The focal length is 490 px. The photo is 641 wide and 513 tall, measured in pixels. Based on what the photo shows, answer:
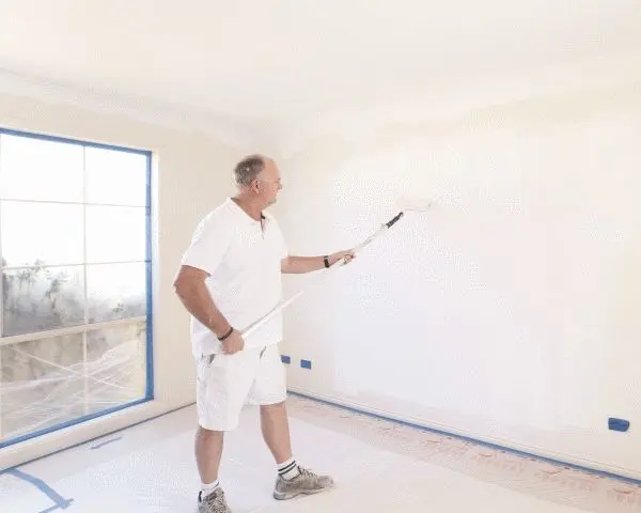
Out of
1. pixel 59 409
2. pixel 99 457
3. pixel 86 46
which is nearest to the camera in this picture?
pixel 86 46

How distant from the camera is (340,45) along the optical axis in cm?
209

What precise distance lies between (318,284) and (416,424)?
3.75 ft

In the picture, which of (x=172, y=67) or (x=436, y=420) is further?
(x=436, y=420)

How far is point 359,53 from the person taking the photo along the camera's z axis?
2188 millimetres

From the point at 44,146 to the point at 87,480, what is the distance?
183 centimetres

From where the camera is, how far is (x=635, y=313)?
7.59 ft

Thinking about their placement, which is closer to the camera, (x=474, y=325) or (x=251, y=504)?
(x=251, y=504)

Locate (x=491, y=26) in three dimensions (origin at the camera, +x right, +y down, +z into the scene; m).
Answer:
(0.67, -0.89, 1.91)

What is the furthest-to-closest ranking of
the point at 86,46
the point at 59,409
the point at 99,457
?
the point at 59,409, the point at 99,457, the point at 86,46

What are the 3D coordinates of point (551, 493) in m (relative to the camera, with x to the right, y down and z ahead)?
(1.06, 1.08, 2.26)

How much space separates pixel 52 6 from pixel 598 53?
2.26m

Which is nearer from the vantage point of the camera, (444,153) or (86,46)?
(86,46)

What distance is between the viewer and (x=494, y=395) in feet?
9.06

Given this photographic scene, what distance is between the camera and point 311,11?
5.78ft

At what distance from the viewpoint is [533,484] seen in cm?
233

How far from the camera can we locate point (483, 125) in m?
2.73

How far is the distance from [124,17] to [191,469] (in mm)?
2073

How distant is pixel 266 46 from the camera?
82.6 inches

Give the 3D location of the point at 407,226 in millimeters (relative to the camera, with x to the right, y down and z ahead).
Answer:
(538, -188, 3041)

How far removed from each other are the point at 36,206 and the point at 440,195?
92.9 inches

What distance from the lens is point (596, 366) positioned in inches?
95.5
